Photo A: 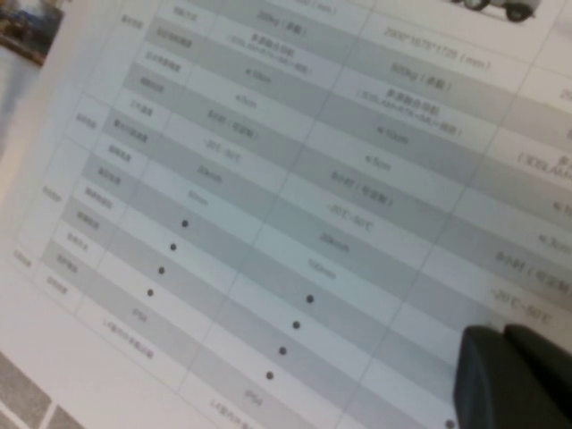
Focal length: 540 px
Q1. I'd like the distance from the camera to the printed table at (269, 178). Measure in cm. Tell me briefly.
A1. 14.8cm, roughly.

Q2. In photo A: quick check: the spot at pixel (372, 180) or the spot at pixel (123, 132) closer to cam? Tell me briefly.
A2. Looks like the spot at pixel (372, 180).

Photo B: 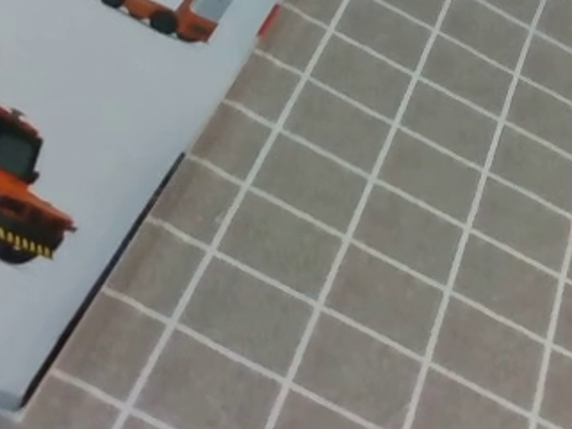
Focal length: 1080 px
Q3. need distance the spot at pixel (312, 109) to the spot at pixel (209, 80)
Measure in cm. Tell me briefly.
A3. Approximately 4.9cm.

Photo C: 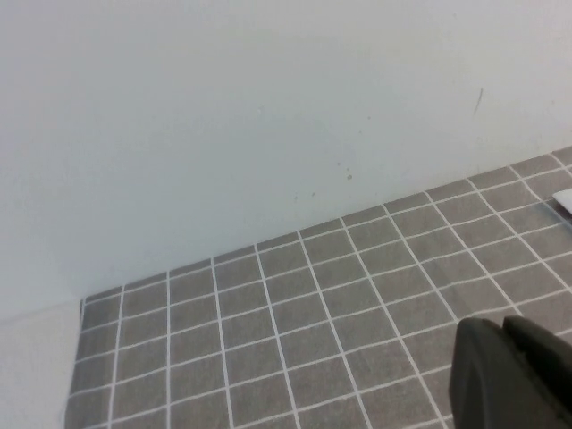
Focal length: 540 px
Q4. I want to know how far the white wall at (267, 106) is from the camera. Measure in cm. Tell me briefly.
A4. 50.4cm from the camera.

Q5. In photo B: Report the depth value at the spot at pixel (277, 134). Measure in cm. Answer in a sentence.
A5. The spot at pixel (277, 134) sits about 47.4cm away.

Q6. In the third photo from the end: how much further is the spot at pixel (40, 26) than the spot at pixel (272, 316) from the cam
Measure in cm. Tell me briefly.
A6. Looks like 4.5cm.

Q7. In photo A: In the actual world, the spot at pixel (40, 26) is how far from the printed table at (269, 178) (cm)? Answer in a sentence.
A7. I'd say 10.6cm.

